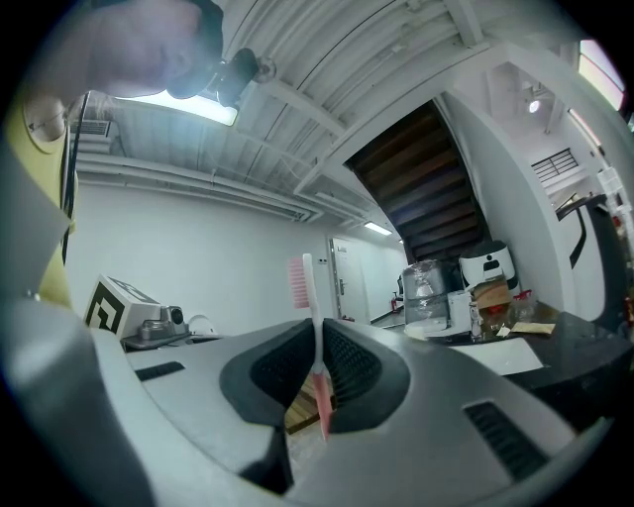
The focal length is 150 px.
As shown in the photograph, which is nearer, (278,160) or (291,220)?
(278,160)

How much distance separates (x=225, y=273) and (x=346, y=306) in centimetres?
233.9

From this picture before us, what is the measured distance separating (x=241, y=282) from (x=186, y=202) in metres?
1.432

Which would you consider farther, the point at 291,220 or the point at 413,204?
the point at 291,220

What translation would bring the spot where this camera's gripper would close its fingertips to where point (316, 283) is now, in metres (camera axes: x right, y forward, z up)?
(-0.033, 2.629, -0.562)

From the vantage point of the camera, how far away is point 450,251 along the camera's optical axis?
6.925 ft

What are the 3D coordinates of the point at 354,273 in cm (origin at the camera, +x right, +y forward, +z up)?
(82.7, 341.4, -54.2)

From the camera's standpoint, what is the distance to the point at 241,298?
1.889 m

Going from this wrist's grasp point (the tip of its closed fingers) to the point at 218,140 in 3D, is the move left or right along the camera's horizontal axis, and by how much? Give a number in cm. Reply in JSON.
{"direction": "left", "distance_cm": 118.5}

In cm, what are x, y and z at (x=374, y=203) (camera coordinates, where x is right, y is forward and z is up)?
(107.0, 268.0, 89.7)

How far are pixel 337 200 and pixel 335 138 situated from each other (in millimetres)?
1032

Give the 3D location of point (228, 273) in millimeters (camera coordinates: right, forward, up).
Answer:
(-1244, 1871, -320)

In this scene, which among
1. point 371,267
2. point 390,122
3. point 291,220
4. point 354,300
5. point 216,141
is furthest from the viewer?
point 371,267

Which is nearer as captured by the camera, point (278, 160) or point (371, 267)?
point (278, 160)

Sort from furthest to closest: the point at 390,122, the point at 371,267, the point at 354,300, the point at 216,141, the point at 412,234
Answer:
the point at 371,267 → the point at 354,300 → the point at 412,234 → the point at 216,141 → the point at 390,122

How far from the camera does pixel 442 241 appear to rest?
7.063 feet

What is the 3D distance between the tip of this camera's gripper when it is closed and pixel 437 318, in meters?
1.856

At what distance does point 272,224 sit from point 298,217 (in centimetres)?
51.0

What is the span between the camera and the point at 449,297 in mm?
1151

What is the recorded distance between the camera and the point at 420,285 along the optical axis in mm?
1569

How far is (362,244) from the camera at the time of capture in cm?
399.4

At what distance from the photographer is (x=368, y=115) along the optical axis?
43.98 inches

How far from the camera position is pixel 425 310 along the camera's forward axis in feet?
4.828

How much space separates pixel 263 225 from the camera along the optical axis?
2388 mm

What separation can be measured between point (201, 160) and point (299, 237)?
1998 millimetres

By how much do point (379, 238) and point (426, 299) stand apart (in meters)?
3.511

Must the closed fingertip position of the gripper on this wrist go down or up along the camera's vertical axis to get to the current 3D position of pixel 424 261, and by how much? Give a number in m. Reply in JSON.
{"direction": "down", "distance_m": 0.085}
